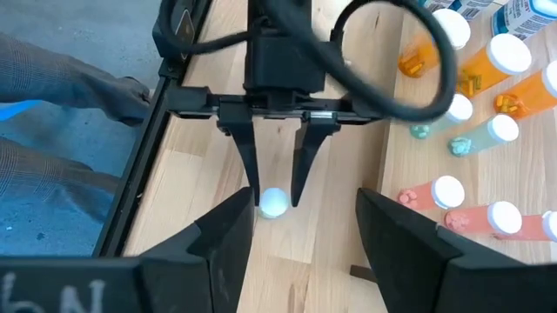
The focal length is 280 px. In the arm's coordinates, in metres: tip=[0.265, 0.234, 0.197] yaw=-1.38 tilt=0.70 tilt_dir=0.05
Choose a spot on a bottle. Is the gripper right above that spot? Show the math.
Bottle: at (531, 96)
Where the gripper would land: (263, 237)
Error right in the image ≈ 0.285 m
Error up in the image ≈ 0.145 m
Image right, in the arm's axes = (cos(yaw), sin(yaw)) = (cos(-1.38), sin(-1.38)) = (0.190, -0.982)
Image up, in the arm's axes = (-sin(yaw), cos(yaw)) = (0.982, 0.190)
Move = error right * image right + error up * image up = 0.285 * (0.190, -0.982) + 0.145 * (0.982, 0.190) = (0.197, -0.252) m
New position = tip + move = (0.265, 0.234) + (0.197, -0.252) = (0.462, -0.018) m
Distance to move = sqrt(0.197^2 + (-0.252)^2) = 0.320 m
Lined up (within 0.02 m)? 0.320 >= 0.02, so no
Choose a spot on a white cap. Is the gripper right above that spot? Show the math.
White cap: at (509, 55)
Where the gripper would land: (263, 237)
Error right in the image ≈ 0.240 m
Error up in the image ≈ 0.174 m
Image right, in the arm's axes = (cos(yaw), sin(yaw)) = (cos(-1.38), sin(-1.38)) = (0.190, -0.982)
Image up, in the arm's axes = (-sin(yaw), cos(yaw)) = (0.982, 0.190)
Move = error right * image right + error up * image up = 0.240 * (0.190, -0.982) + 0.174 * (0.982, 0.190) = (0.216, -0.203) m
New position = tip + move = (0.265, 0.234) + (0.216, -0.203) = (0.481, 0.031) m
Distance to move = sqrt(0.216^2 + (-0.203)^2) = 0.296 m
Lined up (within 0.02 m)? 0.296 >= 0.02, so no
